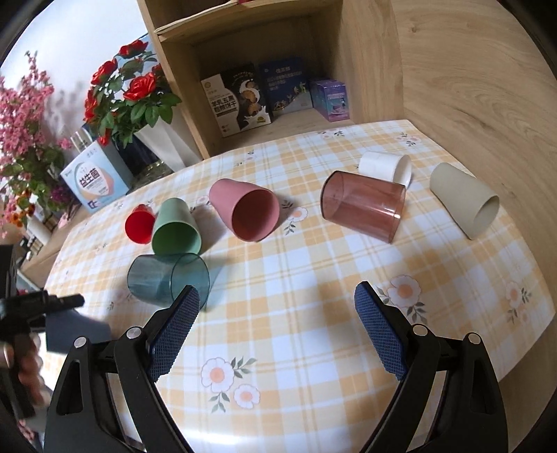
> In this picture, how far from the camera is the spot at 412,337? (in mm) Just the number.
64
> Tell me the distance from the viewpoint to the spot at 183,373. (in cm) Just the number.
18.6
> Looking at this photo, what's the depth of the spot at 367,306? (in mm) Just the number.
95
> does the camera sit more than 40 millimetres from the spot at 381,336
Yes
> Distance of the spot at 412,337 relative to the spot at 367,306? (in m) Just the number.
0.033
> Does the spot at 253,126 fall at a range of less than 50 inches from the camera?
Yes
